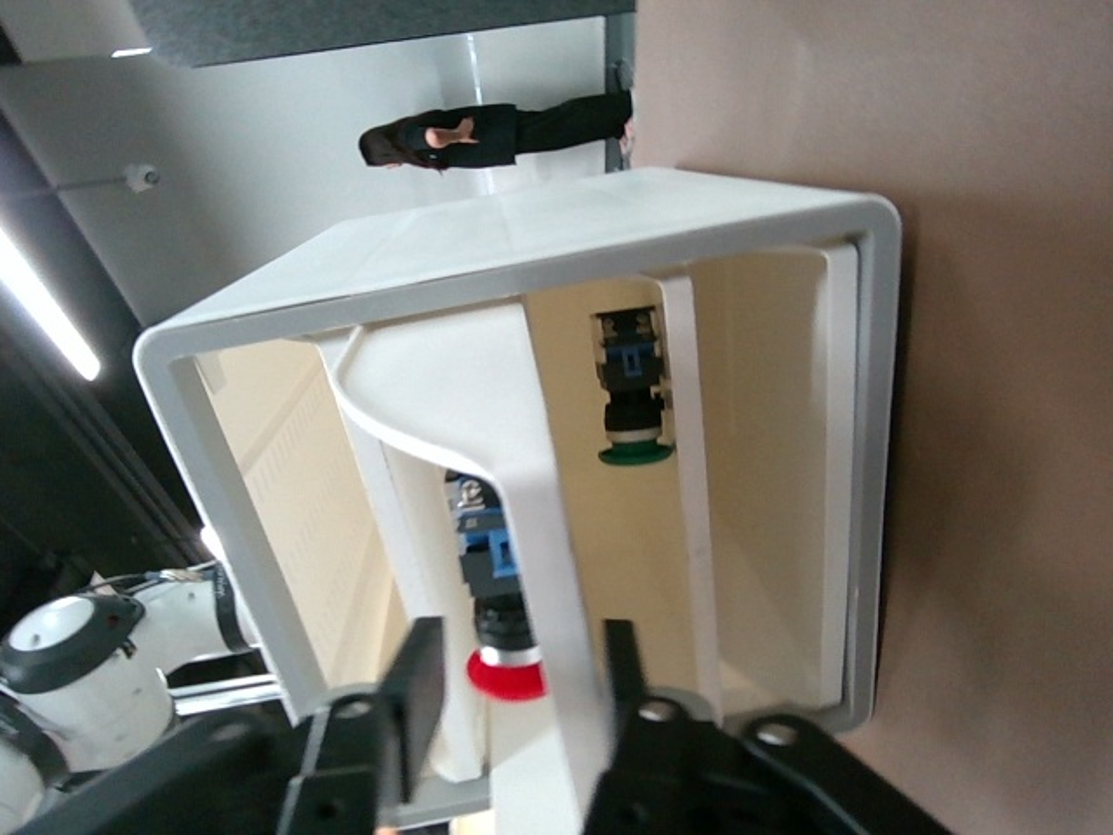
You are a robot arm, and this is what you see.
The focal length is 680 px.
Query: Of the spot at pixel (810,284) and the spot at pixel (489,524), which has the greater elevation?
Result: the spot at pixel (489,524)
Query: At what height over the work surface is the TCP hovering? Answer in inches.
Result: 6.7 inches
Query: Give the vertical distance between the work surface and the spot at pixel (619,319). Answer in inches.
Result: 4.1 inches
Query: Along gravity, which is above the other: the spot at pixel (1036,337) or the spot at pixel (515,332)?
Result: the spot at pixel (515,332)
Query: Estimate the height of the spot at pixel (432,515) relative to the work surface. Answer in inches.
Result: 8.1 inches
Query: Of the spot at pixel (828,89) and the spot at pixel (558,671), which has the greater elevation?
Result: the spot at pixel (558,671)
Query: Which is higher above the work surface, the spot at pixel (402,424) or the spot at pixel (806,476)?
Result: the spot at pixel (402,424)
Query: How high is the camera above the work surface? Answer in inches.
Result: 6.4 inches
